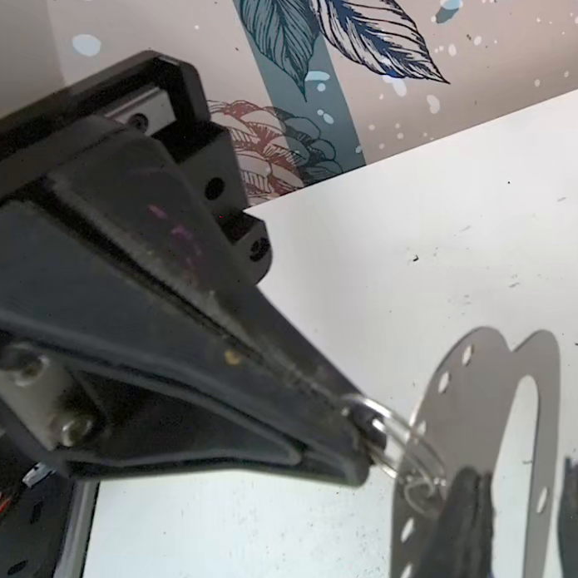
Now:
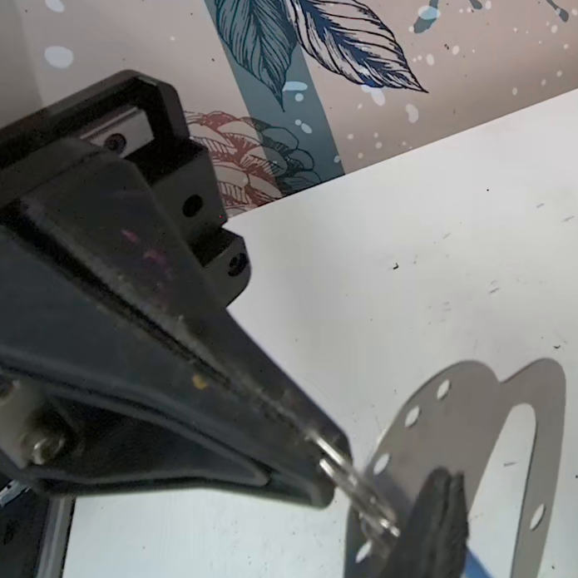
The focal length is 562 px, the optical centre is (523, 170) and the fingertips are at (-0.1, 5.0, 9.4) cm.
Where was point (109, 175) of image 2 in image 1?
[135, 152]
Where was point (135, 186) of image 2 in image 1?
[161, 163]
